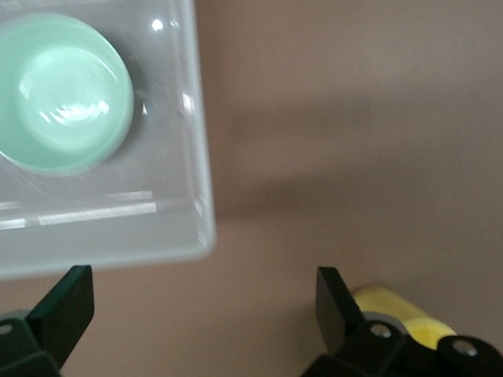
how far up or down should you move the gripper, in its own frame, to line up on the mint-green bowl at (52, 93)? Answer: Up 9.3 cm.
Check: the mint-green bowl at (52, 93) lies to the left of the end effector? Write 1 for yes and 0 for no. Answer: 1
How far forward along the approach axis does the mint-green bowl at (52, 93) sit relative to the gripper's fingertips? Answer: 17.7 cm.
